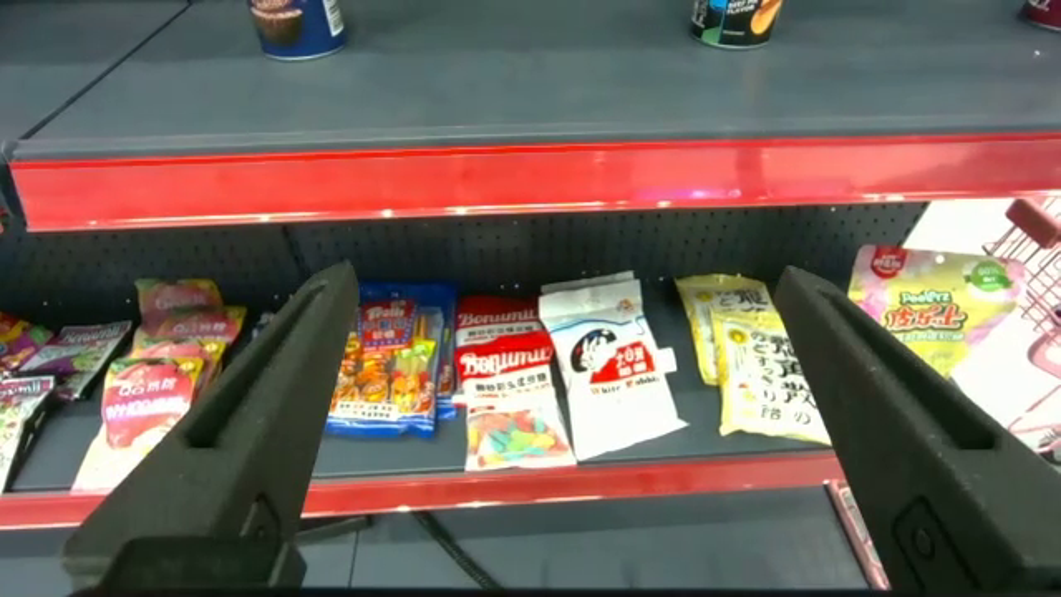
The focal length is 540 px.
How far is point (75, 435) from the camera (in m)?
0.673
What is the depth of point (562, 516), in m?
0.987
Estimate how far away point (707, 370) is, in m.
0.703
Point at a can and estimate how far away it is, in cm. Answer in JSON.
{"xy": [310, 27], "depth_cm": 39.8}
